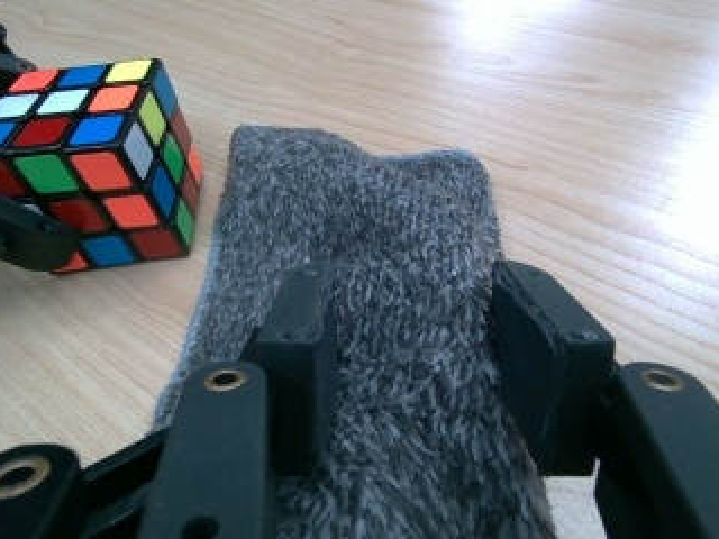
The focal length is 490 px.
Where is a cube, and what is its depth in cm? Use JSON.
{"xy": [77, 158], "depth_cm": 15.4}
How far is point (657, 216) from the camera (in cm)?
19.5
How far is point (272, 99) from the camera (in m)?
0.274
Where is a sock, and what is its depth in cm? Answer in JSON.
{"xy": [371, 225], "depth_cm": 16.0}
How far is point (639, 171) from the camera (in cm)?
21.4
